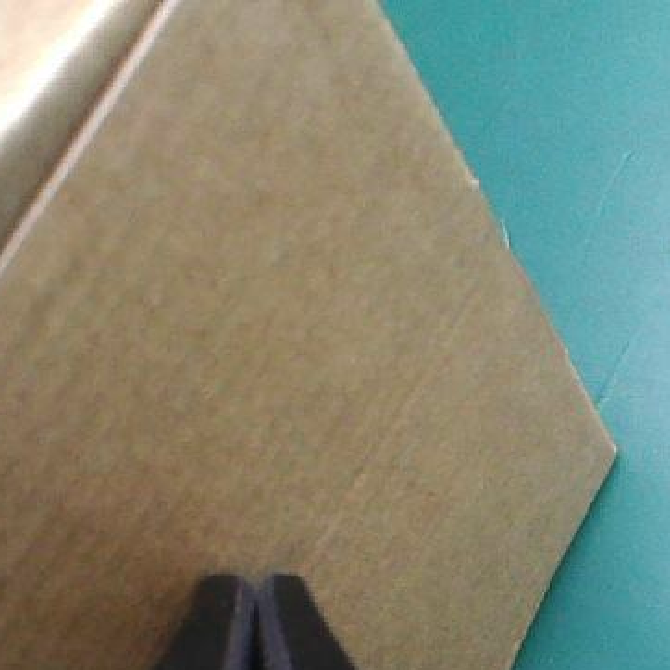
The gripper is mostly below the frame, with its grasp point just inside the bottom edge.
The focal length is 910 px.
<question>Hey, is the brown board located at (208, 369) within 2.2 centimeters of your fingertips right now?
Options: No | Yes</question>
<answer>No</answer>
